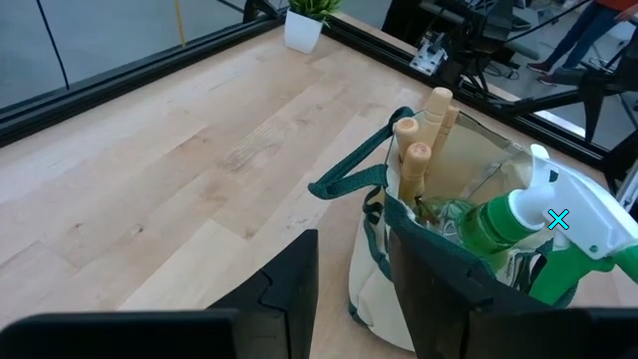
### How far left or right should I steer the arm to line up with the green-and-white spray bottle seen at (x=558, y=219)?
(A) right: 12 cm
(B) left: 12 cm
(A)

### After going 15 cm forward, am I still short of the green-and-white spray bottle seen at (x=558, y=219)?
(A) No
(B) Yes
(A)

